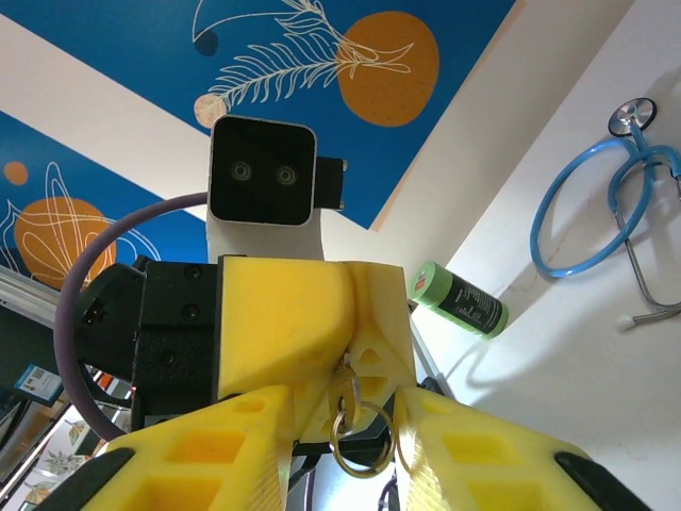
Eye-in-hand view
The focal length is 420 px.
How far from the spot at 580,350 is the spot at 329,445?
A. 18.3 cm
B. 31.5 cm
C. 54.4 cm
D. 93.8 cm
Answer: B. 31.5 cm
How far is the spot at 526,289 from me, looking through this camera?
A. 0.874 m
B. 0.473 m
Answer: B. 0.473 m
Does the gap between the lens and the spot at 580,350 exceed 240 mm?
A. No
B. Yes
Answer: B. Yes
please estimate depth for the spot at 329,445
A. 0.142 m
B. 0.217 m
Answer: A. 0.142 m
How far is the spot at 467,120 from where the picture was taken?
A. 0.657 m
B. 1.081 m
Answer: A. 0.657 m
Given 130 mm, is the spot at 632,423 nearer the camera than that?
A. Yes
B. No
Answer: B. No
